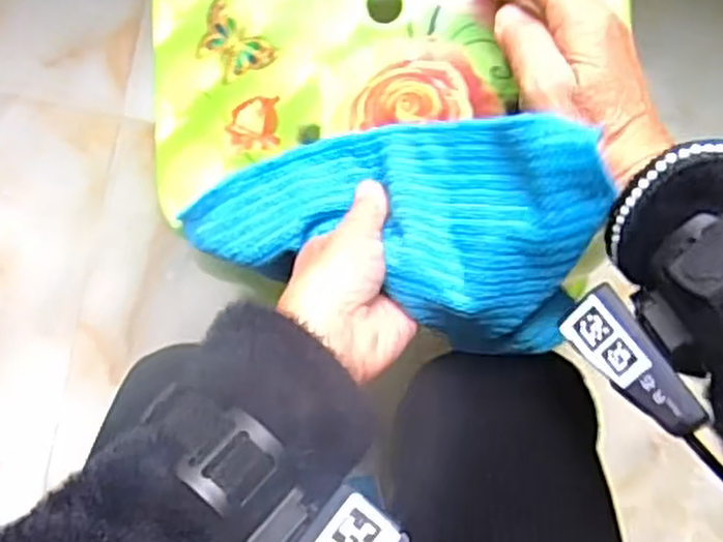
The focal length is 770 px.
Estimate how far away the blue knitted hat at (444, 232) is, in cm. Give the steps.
Edges: (190, 206), (563, 342)
True size ≈ 20.5 cm
Apparent size = √((563 - 190)² + (342 - 206)²) = 397 px
Depth = focal length × true size / apparent size = 770 × 20.5 / 397 = 39.8 cm
